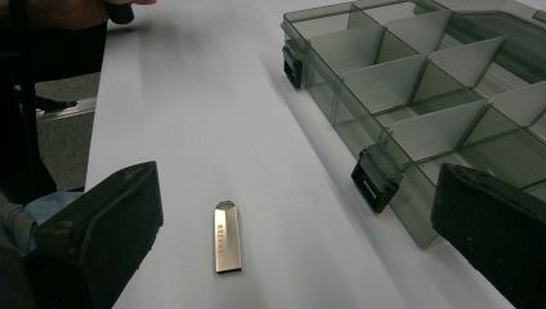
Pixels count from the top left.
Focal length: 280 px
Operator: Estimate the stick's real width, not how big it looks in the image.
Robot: 1.3 cm
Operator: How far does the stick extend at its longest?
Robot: 3.7 cm
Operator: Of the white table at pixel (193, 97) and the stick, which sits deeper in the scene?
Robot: The white table
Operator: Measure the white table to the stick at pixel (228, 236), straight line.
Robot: 12.9 cm
